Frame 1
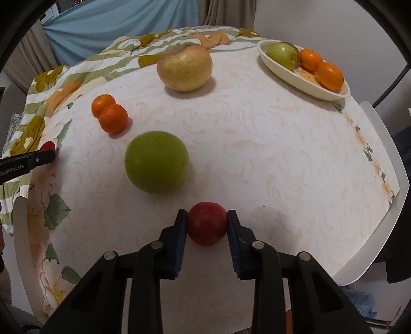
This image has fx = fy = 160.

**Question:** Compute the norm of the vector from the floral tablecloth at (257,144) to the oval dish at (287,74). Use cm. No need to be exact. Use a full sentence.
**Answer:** Measured point to point, the floral tablecloth at (257,144) and the oval dish at (287,74) are 13 cm apart.

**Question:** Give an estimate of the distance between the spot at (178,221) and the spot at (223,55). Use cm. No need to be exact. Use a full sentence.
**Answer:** Taking depth into account, the spot at (178,221) and the spot at (223,55) are 30 cm apart.

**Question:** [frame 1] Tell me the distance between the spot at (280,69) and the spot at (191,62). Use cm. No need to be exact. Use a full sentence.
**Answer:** The direct distance between the spot at (280,69) and the spot at (191,62) works out to 13 cm.

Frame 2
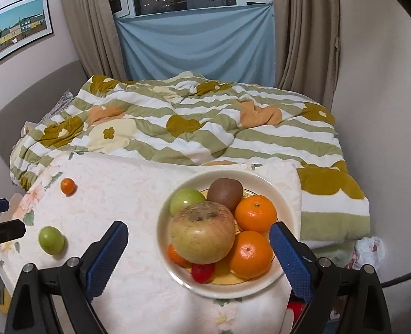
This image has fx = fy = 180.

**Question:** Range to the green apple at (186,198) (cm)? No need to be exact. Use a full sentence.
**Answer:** From where the picture was taken, the green apple at (186,198) is about 24 cm away.

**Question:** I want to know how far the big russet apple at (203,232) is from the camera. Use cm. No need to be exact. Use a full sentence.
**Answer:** The distance between the camera and the big russet apple at (203,232) comes out to 17 cm.

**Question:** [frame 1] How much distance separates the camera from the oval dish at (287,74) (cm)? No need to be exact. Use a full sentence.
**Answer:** From the lens, the oval dish at (287,74) is about 17 cm away.

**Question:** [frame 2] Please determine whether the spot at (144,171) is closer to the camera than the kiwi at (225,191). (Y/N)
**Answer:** N

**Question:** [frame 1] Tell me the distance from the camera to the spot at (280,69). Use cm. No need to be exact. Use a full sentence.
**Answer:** From where the picture was taken, the spot at (280,69) is about 18 cm away.

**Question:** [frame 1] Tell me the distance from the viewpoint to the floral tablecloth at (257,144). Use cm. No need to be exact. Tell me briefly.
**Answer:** The depth of the floral tablecloth at (257,144) is 16 cm.

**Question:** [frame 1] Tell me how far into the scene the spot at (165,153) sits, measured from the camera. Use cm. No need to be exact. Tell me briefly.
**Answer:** The spot at (165,153) sits 10 cm from the camera.

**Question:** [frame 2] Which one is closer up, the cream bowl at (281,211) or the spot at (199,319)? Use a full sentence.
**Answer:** In the depth comparison of the cream bowl at (281,211) and the spot at (199,319), the closer one is the spot at (199,319).

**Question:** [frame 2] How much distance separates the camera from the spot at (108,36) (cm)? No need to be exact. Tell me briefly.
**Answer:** The spot at (108,36) is at a depth of 103 cm.

